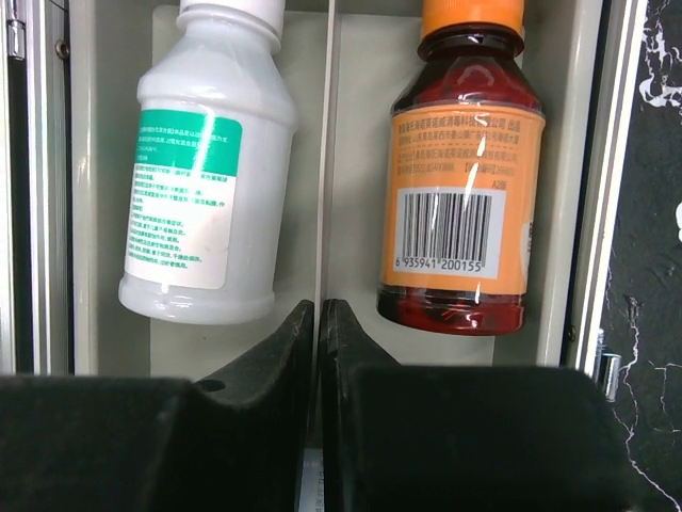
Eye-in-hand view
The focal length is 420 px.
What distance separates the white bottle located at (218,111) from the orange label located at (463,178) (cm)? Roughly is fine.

Estimated: 7 cm.

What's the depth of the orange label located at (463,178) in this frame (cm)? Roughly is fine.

About 11 cm.

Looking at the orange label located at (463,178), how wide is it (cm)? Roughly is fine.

About 4 cm across.

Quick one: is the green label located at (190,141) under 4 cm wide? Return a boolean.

True

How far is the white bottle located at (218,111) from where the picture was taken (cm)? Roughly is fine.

The depth is 11 cm.

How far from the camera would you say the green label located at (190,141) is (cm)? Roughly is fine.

11 cm or so.

